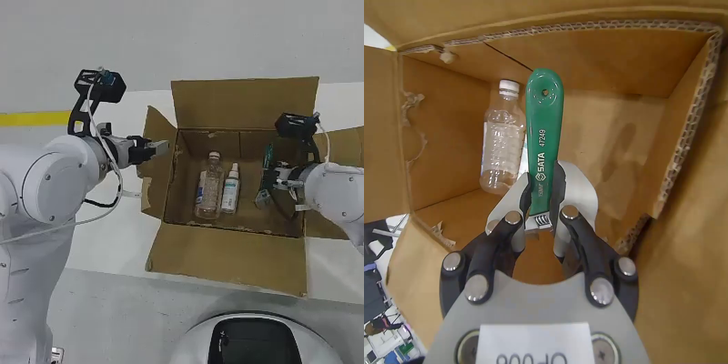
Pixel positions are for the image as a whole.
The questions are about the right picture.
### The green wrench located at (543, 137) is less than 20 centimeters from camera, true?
Yep.

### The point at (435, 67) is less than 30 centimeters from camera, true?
Yep.

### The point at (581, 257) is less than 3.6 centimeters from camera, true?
Nope.

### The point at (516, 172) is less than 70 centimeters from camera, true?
Yep.

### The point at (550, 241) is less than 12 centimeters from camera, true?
Nope.

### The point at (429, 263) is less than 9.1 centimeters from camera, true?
Nope.

